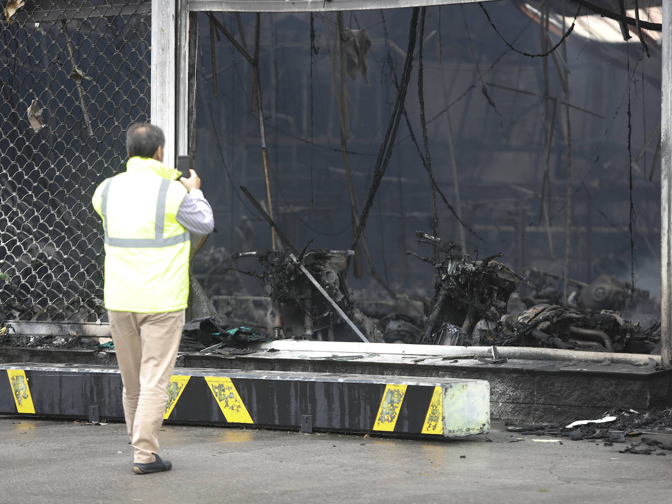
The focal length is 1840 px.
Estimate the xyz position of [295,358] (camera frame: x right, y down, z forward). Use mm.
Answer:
(-309, 809, 13947)

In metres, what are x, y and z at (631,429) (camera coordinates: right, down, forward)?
(1.86, 1.11, 11.52)

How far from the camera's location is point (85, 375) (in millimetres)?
12663

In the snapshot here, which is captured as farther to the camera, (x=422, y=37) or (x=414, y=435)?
(x=422, y=37)

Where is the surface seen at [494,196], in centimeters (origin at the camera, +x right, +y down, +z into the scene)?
(206, -72, 2380)

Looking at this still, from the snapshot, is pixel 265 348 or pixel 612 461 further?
pixel 265 348

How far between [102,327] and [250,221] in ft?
28.7

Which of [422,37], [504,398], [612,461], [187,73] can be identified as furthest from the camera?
[422,37]

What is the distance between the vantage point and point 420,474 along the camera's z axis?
9.23 metres

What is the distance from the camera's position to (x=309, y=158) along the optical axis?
79.3ft

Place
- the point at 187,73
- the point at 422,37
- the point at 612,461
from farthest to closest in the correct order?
the point at 422,37, the point at 187,73, the point at 612,461

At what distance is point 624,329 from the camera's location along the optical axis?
16.5 m

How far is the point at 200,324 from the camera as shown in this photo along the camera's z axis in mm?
15129

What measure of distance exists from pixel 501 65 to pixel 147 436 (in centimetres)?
1454

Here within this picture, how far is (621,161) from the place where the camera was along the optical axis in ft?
74.7

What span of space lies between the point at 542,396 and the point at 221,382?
7.15 feet

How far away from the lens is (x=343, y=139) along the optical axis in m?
23.7

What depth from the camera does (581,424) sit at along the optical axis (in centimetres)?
1194

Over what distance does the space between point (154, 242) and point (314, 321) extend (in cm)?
939

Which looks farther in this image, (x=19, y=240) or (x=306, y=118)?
(x=306, y=118)

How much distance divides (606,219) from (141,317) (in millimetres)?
14559

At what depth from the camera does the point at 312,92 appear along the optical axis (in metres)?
23.7

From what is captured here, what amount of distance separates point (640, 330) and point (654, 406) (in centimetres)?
521
